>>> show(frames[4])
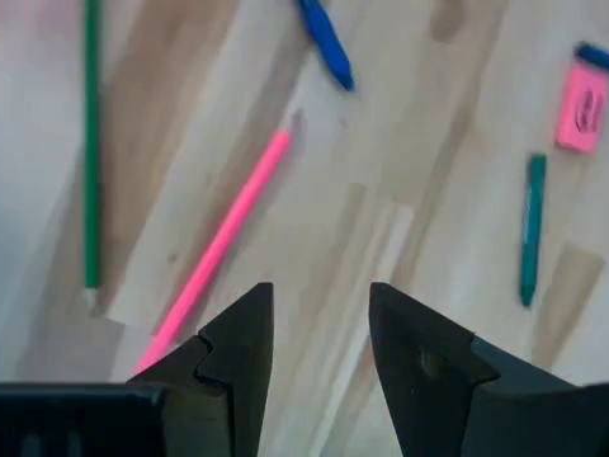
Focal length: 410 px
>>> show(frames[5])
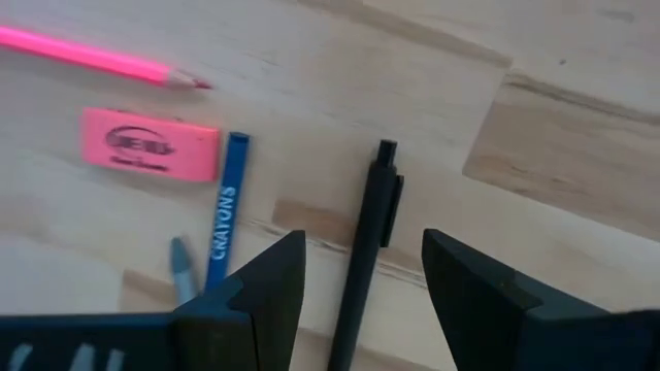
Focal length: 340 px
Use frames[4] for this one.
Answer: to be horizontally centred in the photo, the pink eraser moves left.
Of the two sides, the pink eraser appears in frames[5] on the left.
